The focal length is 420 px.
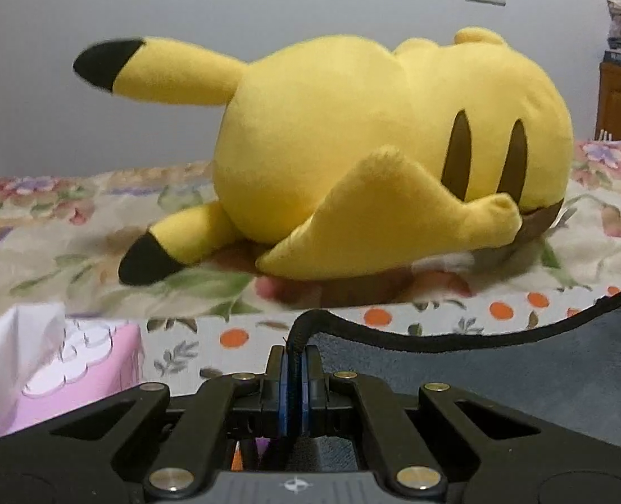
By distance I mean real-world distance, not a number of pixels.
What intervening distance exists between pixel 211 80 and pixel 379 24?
1.14 m

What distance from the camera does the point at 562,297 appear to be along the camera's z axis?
31.2cm

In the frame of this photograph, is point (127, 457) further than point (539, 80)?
No

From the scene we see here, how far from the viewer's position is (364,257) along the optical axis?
0.32 m

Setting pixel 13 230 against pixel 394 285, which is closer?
pixel 394 285

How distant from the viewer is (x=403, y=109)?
0.35 metres

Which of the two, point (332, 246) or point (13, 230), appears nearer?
point (332, 246)

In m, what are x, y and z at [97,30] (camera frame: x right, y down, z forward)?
(-0.720, -0.766, 1.148)

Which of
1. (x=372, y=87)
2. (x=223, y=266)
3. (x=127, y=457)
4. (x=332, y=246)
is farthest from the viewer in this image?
(x=223, y=266)

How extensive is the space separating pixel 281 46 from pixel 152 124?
51.6 cm

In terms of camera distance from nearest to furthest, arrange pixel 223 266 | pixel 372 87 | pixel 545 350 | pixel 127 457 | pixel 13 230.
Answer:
1. pixel 127 457
2. pixel 545 350
3. pixel 372 87
4. pixel 223 266
5. pixel 13 230

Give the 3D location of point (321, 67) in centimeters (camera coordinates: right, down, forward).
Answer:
(1.1, -16.4, 34.8)

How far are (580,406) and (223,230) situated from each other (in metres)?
0.36

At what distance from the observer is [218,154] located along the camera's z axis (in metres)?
0.37

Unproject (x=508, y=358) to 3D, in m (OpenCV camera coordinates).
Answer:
(0.118, 0.063, 0.223)

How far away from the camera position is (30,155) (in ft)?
4.31

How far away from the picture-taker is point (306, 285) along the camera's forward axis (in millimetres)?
369

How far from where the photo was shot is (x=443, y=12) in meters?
1.24

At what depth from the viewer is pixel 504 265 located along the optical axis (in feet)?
1.37

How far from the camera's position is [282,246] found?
34.3 cm

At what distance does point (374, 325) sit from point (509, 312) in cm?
11.0

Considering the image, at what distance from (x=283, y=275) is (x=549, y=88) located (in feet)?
1.09

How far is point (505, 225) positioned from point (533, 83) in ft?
0.52
